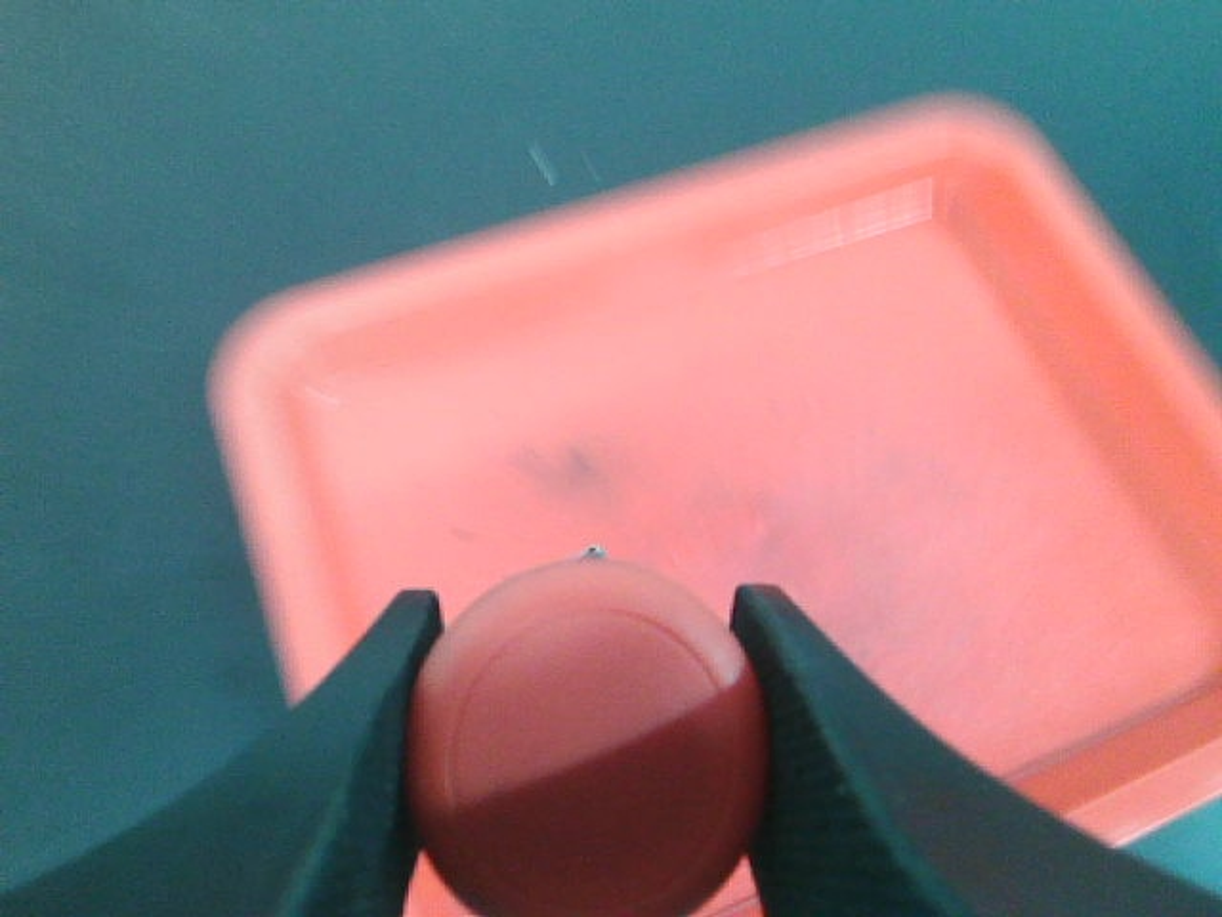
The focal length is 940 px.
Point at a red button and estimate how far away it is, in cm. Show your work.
Pixel: (589, 738)
Edges: (409, 737), (764, 737)
Size in pixels = 764 - 409 = 355 px
Real size: about 3.4 cm
Distance = focal length * real size / size in pixels = 940 * 3.4 / 355 = 9.0 cm
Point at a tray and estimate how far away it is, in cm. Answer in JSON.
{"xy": [247, 409], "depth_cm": 32.1}
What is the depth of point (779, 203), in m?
0.377
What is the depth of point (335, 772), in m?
0.076
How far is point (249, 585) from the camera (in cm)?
32.6
